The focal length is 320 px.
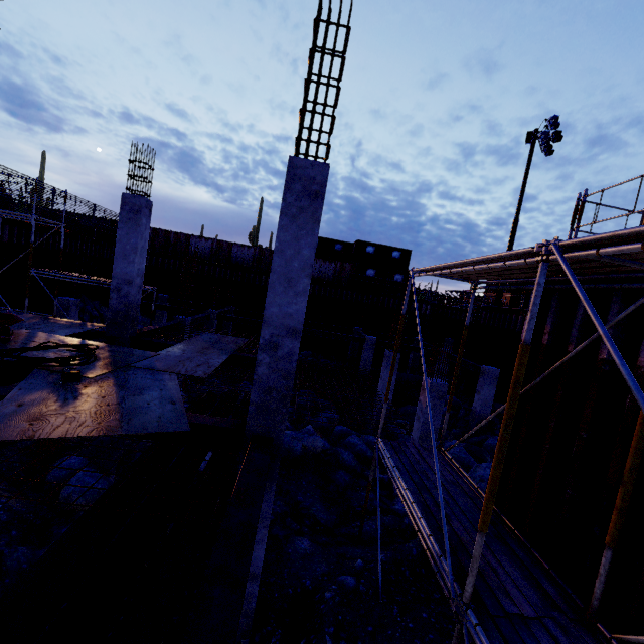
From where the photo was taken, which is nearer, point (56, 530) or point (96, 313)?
point (56, 530)

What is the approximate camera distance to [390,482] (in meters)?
11.2

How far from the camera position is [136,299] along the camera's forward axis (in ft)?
32.1

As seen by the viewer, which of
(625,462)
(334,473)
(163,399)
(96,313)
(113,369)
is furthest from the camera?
(96,313)

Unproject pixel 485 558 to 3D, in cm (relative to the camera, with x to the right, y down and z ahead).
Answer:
(217, 314, 427)

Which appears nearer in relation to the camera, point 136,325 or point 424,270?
point 424,270

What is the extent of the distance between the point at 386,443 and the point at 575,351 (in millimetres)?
4258

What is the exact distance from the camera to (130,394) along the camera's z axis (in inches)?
218

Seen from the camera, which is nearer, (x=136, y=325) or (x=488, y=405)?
(x=136, y=325)

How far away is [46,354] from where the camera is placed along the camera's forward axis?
6.65m

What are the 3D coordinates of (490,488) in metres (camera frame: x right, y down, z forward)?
(1.77, 1.75, 3.38)

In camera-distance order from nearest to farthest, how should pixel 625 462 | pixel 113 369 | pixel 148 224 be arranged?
pixel 625 462, pixel 113 369, pixel 148 224

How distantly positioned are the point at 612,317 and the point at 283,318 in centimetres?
433

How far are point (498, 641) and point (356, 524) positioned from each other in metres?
5.51

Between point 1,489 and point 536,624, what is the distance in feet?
39.8

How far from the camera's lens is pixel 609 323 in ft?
13.3

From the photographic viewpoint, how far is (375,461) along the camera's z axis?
752cm

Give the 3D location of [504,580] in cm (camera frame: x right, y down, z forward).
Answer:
(225, 318, 396)

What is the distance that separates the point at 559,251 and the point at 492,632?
3875 millimetres

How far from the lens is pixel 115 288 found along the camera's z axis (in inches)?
370

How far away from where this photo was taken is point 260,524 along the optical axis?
5.09m

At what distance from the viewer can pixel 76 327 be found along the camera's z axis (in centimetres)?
972

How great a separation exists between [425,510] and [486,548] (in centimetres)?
93
